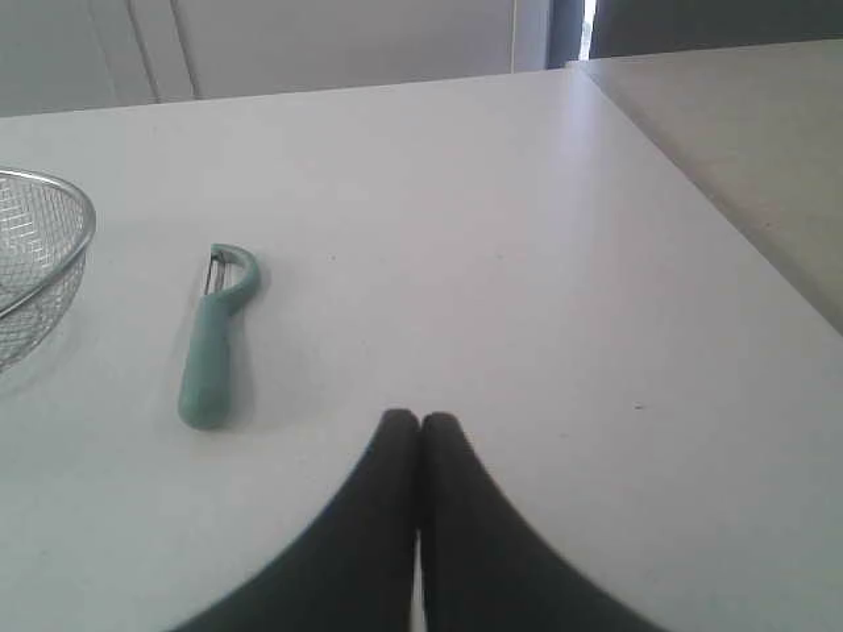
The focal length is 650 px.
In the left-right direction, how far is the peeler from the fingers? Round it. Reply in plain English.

My estimate is 11 cm left.

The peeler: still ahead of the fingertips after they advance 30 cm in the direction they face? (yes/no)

no

